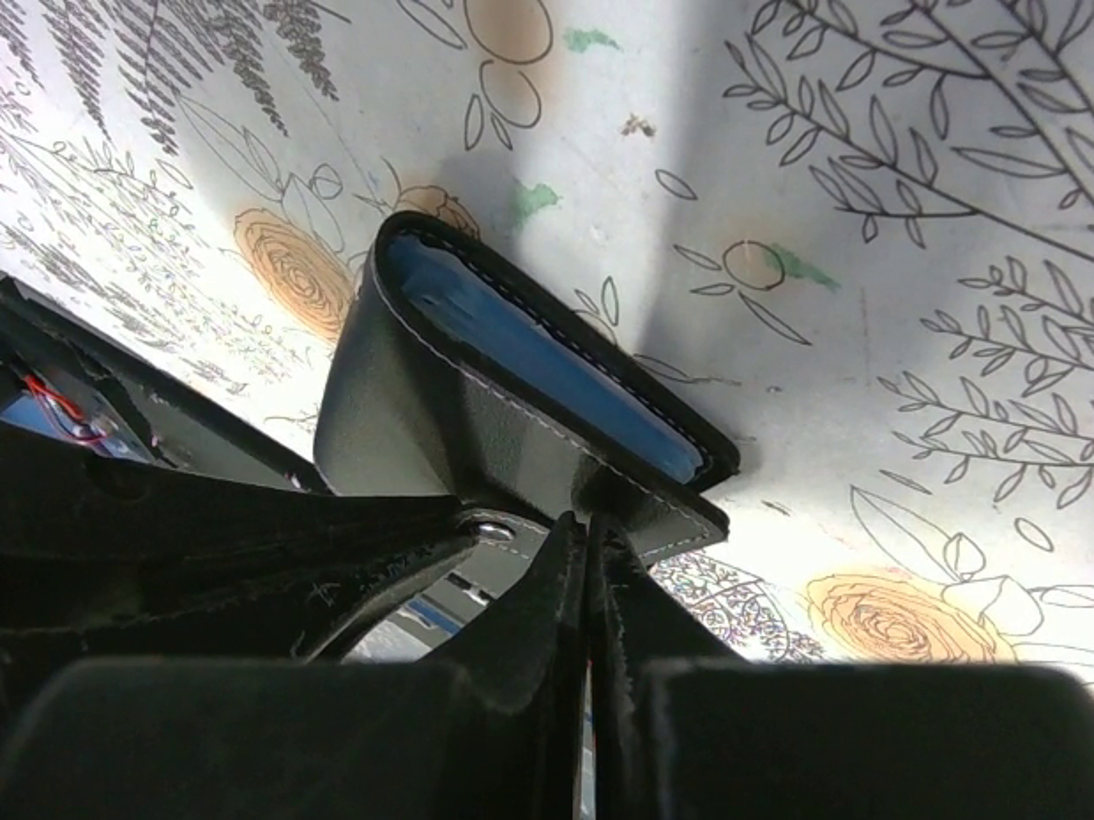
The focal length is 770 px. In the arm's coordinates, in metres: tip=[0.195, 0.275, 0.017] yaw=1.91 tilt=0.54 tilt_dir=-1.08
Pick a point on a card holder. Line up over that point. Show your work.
Card holder: at (490, 407)
Where the gripper would land: (629, 467)
Offset right in the image ≈ -0.018 m
Offset up in the image ≈ 0.029 m
Image right, in the arm's axes = (cos(yaw), sin(yaw)) = (cos(1.91), sin(1.91)) = (-0.333, 0.943)
Image up, in the arm's axes = (-sin(yaw), cos(yaw)) = (-0.943, -0.333)
Move = offset right × image right + offset up × image up = -0.018 × (-0.333, 0.943) + 0.029 × (-0.943, -0.333) = (-0.021, -0.027) m
Target = tip + move = (0.195, 0.275) + (-0.021, -0.027) = (0.174, 0.248) m
Distance to move = √((-0.021)² + (-0.027)²) = 0.034 m
Lined up to begin with (within 0.02 m)? 0.034 ≥ 0.02, so no
